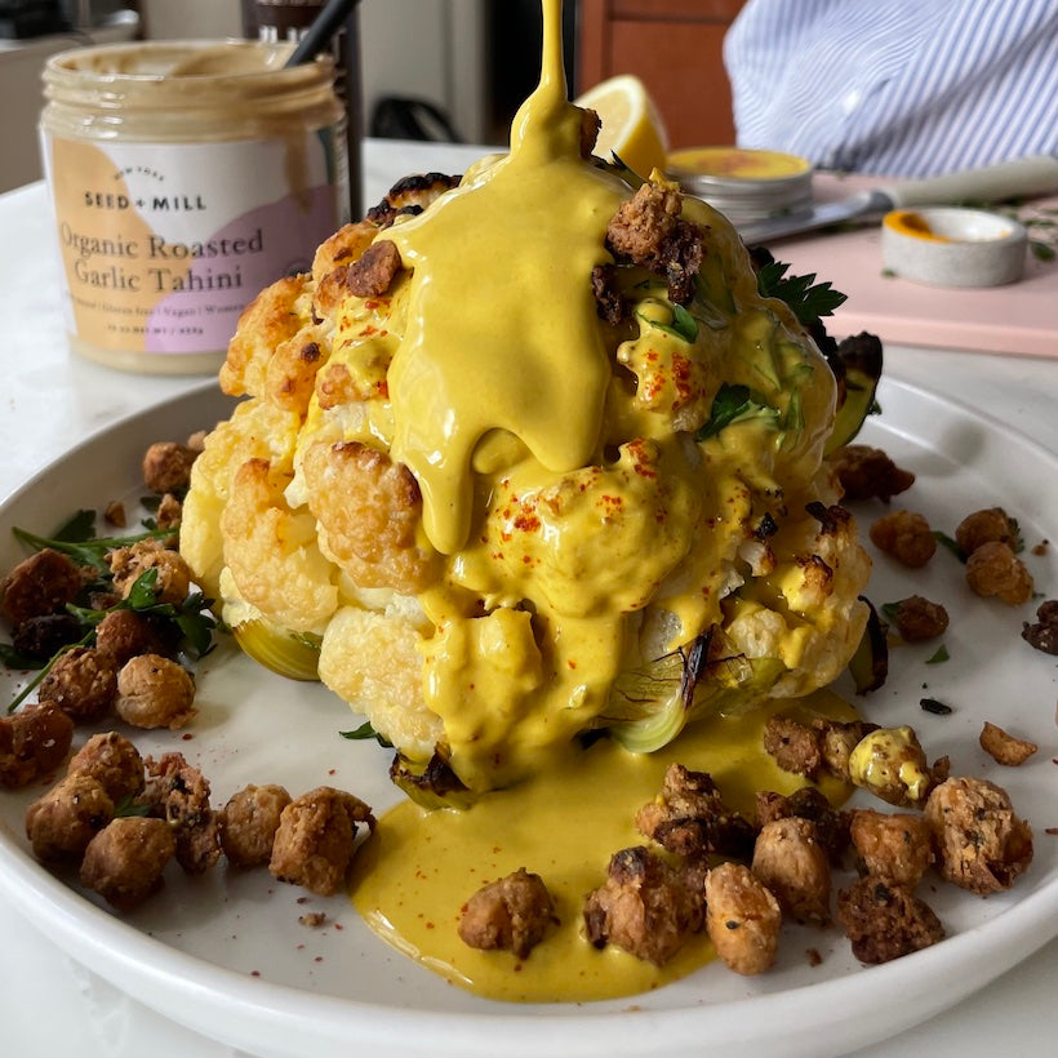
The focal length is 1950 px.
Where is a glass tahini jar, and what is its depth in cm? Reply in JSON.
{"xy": [185, 190], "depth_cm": 54.2}
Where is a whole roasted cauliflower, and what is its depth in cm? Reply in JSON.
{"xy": [532, 471], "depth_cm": 38.7}
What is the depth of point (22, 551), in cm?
44.9
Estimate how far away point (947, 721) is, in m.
0.411
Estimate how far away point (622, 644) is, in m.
0.393
